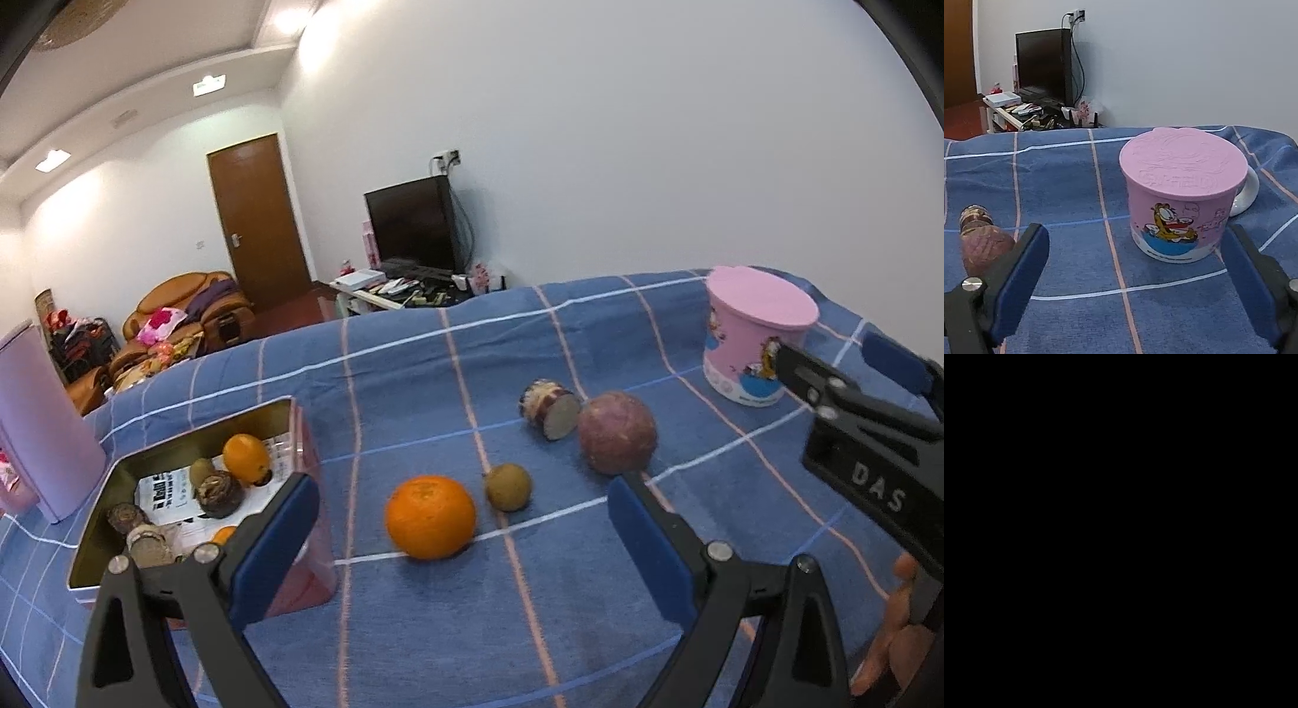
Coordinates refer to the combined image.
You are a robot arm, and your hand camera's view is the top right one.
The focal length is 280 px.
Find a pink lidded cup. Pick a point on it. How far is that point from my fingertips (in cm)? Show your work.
Where the fingertips would meet: at (1135, 230), depth ≈ 12.9 cm
Pink lidded cup: at (1183, 195), depth ≈ 17.9 cm
Forward = object depth - fingertip depth = 17.9 - 12.9 = 5.0 cm
Right of the fingertips ≈ 3.1 cm
Down from the fingertips ≈ -0.9 cm
Straight-line distance = √(forward² + right² + down²) = √(5.0² + 3.1² + (-0.9)²) = 6.0 cm
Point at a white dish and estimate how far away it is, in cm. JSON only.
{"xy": [1247, 192], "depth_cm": 25.7}
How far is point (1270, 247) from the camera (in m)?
0.207
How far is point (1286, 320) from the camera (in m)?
0.056
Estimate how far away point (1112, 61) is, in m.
1.370
